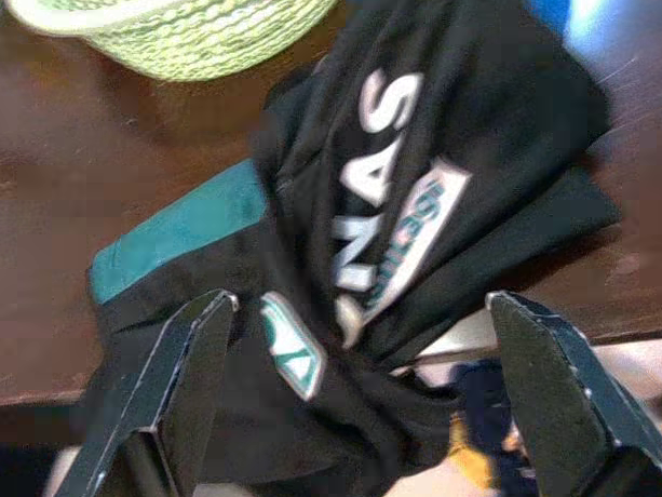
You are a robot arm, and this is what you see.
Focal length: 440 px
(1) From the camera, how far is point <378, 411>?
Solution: Somewhere near 19.2 centimetres.
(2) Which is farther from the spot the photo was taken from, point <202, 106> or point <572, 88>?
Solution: The farther one is point <202, 106>.
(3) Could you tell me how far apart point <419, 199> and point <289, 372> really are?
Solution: Around 9.7 centimetres, point to point.
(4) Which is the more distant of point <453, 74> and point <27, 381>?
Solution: The farther one is point <27, 381>.
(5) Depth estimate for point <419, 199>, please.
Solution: Around 19.8 centimetres.
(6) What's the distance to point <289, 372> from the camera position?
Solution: The depth is 19.5 centimetres.
